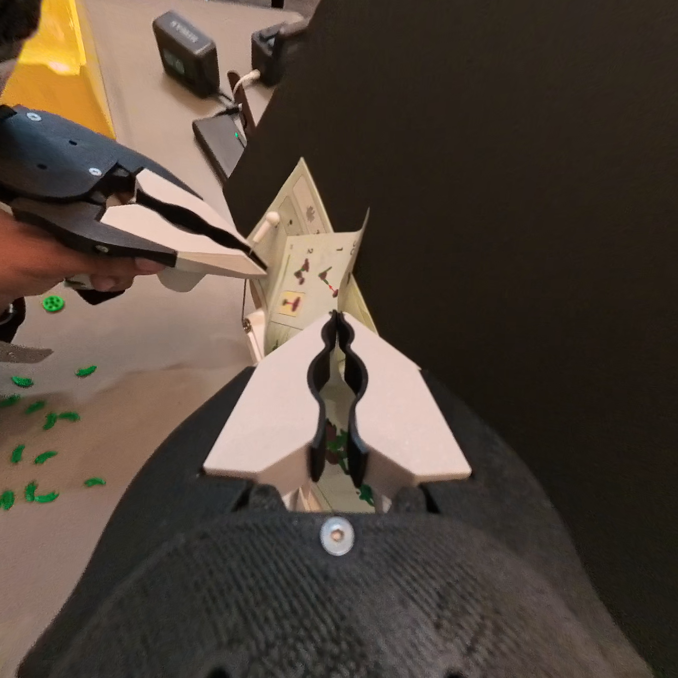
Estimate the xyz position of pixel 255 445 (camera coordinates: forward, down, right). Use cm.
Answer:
(6.9, 2.6, -2.0)

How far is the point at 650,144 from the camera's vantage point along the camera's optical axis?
0.080m

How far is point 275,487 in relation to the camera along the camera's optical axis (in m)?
0.061

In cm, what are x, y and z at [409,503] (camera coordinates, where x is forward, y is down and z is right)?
(5.8, 3.3, 1.4)

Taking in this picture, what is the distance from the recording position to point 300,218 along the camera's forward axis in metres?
0.191

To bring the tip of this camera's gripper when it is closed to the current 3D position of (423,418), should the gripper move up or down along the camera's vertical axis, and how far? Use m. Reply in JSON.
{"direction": "down", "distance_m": 0.036}

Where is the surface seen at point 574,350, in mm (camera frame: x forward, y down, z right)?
(101, 4, 84)

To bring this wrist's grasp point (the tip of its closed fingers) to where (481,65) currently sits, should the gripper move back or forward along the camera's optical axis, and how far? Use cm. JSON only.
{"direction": "back", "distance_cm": 4.7}

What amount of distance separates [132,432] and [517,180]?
0.403 metres

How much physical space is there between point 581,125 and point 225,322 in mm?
369

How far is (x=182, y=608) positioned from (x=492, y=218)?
0.139m

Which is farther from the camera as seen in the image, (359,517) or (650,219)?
(650,219)

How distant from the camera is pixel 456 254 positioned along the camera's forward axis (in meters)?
0.124

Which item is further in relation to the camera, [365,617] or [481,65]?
[481,65]

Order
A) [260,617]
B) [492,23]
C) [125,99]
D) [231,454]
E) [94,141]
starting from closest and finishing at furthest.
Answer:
[260,617] → [231,454] → [492,23] → [94,141] → [125,99]

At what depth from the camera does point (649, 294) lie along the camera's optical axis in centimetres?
8.6

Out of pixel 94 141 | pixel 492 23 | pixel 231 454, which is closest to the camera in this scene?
pixel 231 454

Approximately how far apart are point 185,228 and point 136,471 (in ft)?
0.897

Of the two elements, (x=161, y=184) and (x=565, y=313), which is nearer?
(x=565, y=313)

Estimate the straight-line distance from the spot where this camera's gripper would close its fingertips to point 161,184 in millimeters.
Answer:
160

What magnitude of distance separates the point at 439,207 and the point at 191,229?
0.576 feet

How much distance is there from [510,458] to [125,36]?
2.323 ft

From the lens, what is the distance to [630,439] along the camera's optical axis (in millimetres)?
95

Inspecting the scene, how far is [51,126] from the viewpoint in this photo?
0.167 meters

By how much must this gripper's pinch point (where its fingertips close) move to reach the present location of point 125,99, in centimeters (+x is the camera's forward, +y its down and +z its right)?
(25.6, -32.9, -30.7)

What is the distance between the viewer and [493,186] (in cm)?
10.9

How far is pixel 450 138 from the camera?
0.384ft
